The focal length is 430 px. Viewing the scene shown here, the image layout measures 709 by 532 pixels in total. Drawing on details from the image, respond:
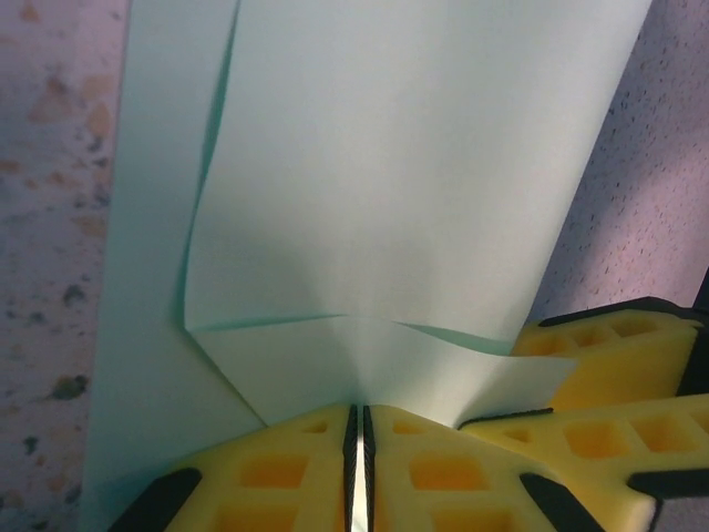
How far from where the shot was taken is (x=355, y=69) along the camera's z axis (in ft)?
0.219

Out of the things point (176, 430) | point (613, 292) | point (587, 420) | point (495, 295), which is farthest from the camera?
point (613, 292)

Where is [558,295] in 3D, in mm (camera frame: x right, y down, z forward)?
(76, 11, 160)

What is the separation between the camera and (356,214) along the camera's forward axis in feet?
0.251

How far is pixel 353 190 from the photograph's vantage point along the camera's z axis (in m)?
0.074

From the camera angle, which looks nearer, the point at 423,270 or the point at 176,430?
the point at 176,430

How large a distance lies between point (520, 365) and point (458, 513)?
58mm

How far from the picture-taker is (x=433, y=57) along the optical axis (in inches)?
2.98

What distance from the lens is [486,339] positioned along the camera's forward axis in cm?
11.7

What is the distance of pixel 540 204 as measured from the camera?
0.373 ft

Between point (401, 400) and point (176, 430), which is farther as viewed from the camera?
point (401, 400)

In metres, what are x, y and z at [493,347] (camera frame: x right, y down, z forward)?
(0.039, 0.023, 0.120)

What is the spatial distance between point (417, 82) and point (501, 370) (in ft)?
0.230

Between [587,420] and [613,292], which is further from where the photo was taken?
[613,292]

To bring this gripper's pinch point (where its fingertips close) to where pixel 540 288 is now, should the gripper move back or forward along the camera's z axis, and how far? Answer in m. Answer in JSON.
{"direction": "forward", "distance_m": 0.053}

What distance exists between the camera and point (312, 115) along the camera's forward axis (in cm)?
6.4

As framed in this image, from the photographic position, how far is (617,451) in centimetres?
8.3

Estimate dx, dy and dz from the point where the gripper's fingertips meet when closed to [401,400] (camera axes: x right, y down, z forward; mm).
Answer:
(9, -4, 3)

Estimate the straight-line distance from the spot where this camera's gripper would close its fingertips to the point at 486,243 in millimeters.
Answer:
52

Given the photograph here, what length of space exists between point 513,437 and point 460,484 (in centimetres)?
3.1

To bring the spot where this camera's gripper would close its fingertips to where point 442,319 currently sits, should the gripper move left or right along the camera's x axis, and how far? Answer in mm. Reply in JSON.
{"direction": "right", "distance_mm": 20}

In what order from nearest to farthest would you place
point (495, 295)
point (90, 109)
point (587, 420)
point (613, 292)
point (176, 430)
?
1. point (90, 109)
2. point (176, 430)
3. point (587, 420)
4. point (495, 295)
5. point (613, 292)

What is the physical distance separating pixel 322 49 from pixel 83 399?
0.057 metres

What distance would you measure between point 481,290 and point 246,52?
0.080 meters

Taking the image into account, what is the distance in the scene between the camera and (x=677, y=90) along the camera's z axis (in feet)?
0.583

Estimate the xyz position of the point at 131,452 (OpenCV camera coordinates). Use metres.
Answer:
(-0.032, 0.027, 0.061)

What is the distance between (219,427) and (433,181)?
0.060 metres
